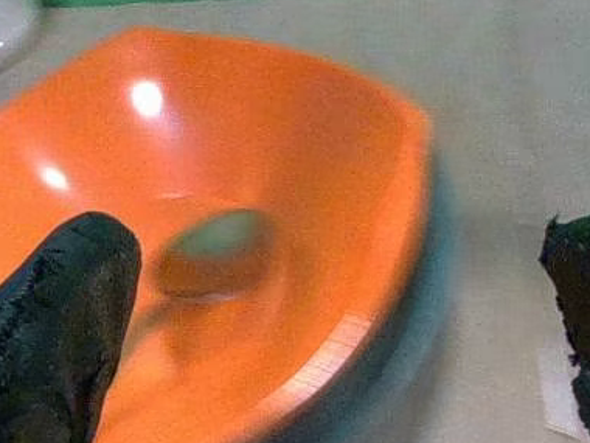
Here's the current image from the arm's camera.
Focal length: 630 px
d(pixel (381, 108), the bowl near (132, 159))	0.116 m
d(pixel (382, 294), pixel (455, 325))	0.062 m
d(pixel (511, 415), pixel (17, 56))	0.370 m
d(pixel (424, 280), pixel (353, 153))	0.060 m
